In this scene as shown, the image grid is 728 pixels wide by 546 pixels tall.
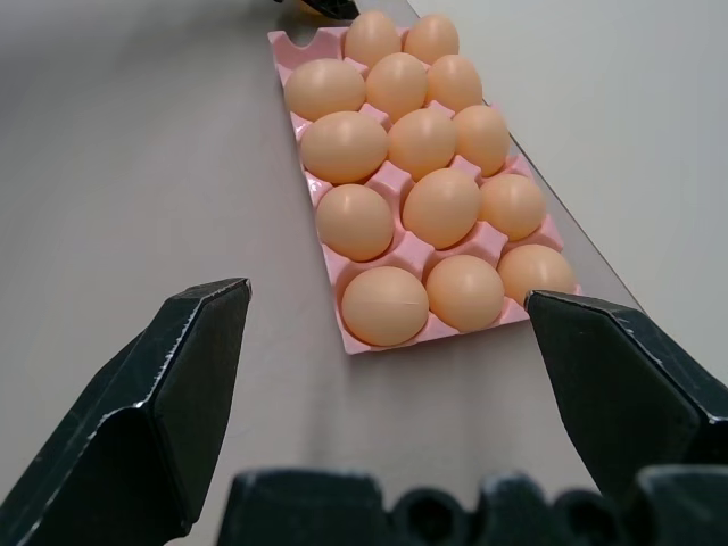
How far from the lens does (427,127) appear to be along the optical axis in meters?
0.255

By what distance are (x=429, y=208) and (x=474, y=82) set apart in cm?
11.2

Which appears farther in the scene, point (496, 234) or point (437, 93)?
point (437, 93)

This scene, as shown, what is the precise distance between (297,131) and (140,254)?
0.364 ft

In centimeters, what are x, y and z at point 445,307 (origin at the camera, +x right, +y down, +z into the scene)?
(4.2, 1.7, 21.5)

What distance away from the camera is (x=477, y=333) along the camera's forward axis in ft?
0.818

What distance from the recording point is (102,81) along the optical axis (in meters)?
0.294

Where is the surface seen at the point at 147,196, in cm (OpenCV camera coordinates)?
(-12.1, -4.3, 25.9)

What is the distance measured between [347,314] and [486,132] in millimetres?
141

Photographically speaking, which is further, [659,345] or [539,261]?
[539,261]

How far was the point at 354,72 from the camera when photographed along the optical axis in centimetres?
27.7

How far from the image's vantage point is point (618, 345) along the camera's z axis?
7.1 centimetres

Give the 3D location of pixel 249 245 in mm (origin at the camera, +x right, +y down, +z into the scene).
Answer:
(-61, -15, 256)

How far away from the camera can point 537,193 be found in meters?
0.248

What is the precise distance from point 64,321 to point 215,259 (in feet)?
0.256

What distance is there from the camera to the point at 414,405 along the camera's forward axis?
0.223 m

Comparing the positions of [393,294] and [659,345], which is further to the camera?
[393,294]

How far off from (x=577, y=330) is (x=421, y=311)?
12.4 cm

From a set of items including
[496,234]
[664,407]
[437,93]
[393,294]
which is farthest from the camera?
[437,93]

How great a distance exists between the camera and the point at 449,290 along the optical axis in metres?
0.216

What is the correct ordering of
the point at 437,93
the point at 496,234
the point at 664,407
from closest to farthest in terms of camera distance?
the point at 664,407
the point at 496,234
the point at 437,93

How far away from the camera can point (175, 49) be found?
320mm

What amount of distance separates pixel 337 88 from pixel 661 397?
247mm
